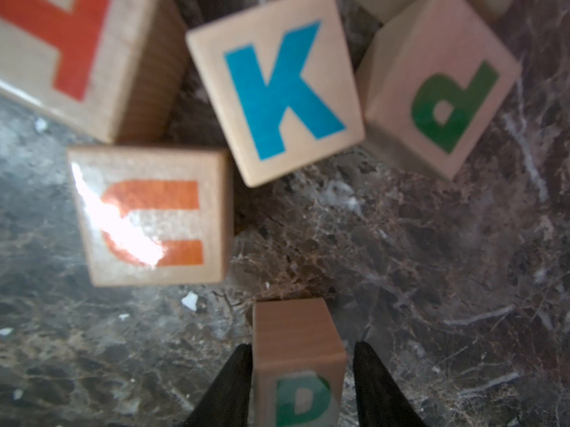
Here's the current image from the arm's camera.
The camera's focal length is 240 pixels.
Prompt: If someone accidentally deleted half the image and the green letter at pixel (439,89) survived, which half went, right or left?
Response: left

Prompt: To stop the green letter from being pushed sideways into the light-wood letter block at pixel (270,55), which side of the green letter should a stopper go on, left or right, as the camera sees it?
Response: left

